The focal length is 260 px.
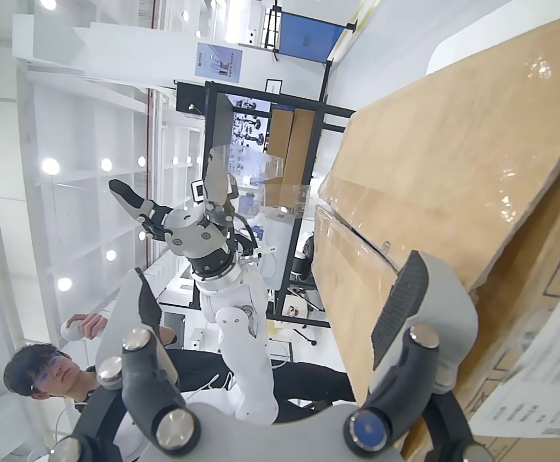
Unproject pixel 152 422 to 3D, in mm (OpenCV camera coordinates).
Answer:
(-30, 45, 59)

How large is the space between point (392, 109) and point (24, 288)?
184.32 inches

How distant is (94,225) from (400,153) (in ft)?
16.777

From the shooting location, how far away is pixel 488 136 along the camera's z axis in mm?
112

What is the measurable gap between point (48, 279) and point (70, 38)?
126.31 inches

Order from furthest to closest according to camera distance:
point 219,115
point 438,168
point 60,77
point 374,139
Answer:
point 60,77, point 219,115, point 374,139, point 438,168

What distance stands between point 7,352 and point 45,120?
307.7 centimetres

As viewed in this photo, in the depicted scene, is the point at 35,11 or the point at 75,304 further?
the point at 75,304

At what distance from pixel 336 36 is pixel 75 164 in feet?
13.094

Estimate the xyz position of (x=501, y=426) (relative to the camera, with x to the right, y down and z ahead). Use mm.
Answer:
(116, 102, 122)

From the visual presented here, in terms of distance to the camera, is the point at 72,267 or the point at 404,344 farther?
the point at 72,267

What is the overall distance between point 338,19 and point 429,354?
10.860 ft

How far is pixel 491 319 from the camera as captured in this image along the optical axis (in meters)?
0.106

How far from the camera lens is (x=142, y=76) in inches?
132.85

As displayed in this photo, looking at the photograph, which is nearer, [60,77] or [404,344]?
[404,344]

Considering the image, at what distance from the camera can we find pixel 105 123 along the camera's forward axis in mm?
4223

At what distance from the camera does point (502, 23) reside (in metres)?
0.306

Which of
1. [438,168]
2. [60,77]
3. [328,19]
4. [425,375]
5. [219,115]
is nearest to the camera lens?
[425,375]

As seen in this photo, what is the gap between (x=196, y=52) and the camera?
328.0 centimetres

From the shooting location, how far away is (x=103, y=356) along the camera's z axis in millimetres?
79

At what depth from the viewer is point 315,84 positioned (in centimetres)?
328.0

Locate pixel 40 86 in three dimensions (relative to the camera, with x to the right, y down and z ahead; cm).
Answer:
(-313.6, -188.3, 327.0)

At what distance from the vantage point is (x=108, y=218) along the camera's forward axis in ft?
14.675
